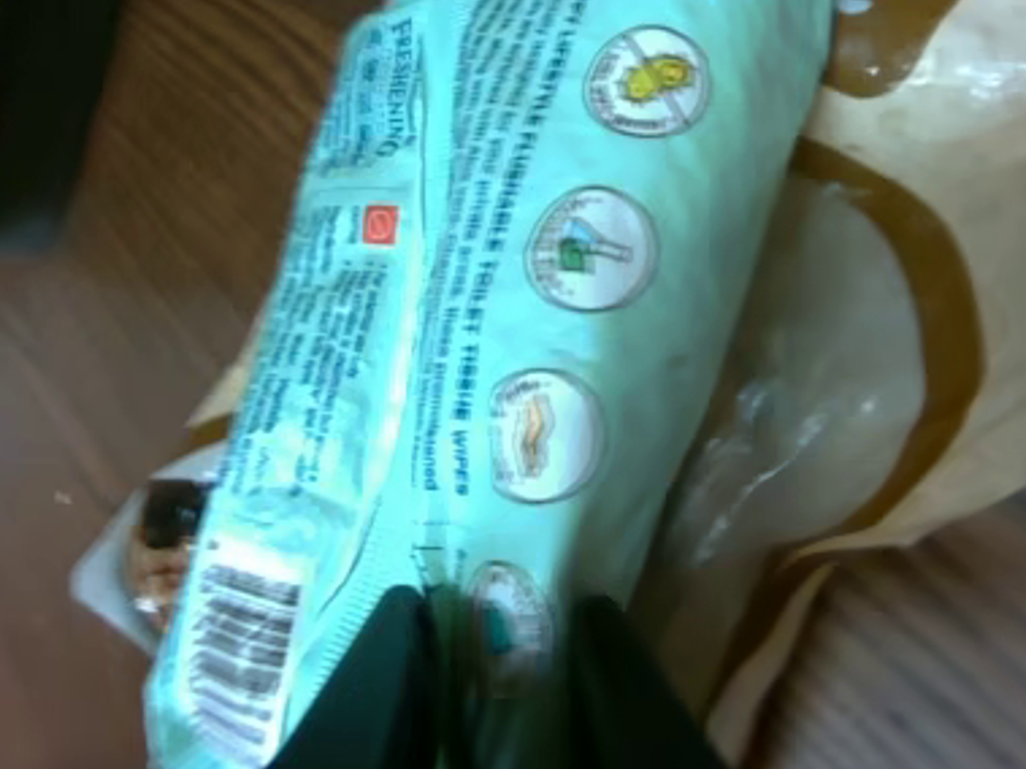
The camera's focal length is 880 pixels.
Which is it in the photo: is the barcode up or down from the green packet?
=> Down
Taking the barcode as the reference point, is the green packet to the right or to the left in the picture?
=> Right
